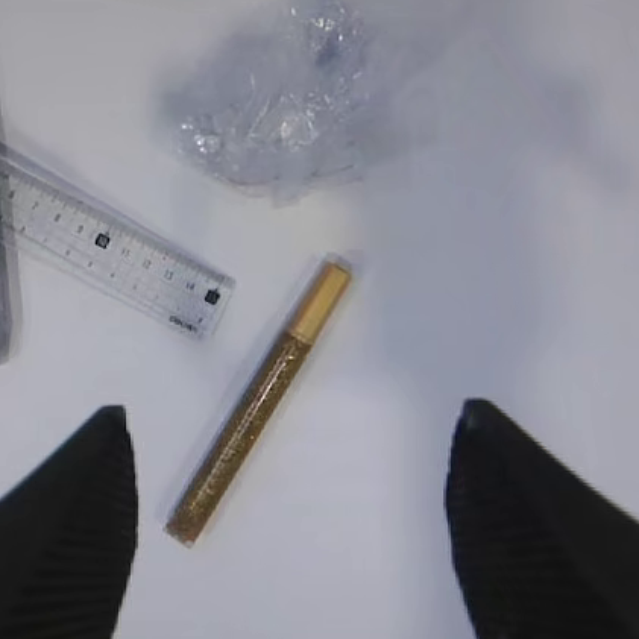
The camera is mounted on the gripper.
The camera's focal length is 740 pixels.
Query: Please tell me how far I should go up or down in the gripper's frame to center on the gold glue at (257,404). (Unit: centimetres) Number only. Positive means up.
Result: -9.9
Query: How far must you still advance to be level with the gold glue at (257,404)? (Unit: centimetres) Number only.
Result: 14.9
